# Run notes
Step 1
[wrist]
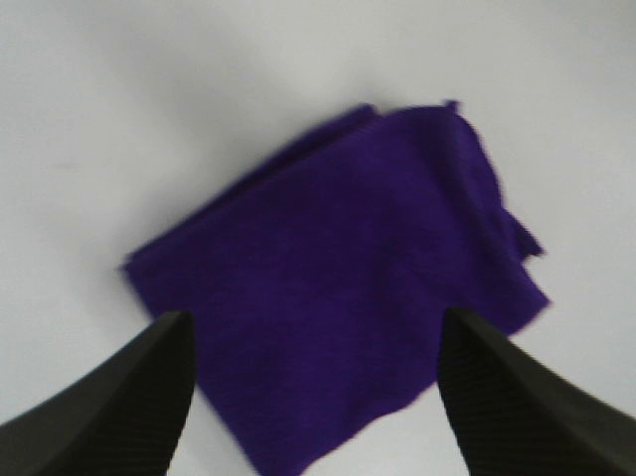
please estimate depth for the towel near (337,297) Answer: 24.2 centimetres
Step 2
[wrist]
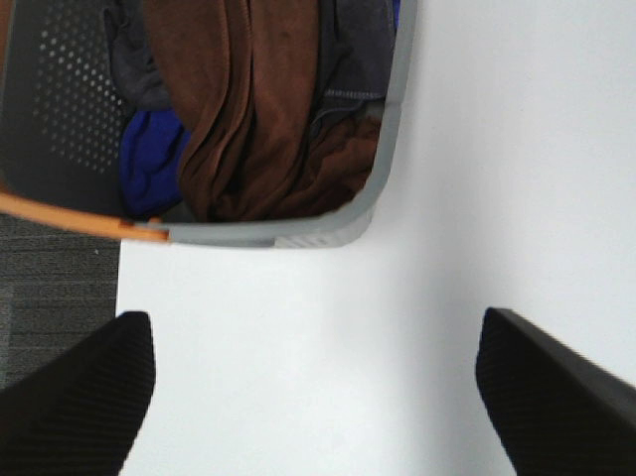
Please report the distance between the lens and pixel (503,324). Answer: 10.7 centimetres
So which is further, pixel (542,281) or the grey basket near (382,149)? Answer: pixel (542,281)
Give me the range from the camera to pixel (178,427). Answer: 43.4 centimetres
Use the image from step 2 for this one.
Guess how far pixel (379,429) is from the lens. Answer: 40.9 centimetres
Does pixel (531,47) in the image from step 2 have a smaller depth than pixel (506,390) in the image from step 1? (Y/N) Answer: N
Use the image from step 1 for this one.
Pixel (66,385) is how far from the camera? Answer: 21.5 centimetres
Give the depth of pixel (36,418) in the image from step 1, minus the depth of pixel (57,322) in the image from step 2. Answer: -138.0 centimetres
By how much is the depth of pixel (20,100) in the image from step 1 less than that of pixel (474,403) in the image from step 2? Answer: 18.9 centimetres
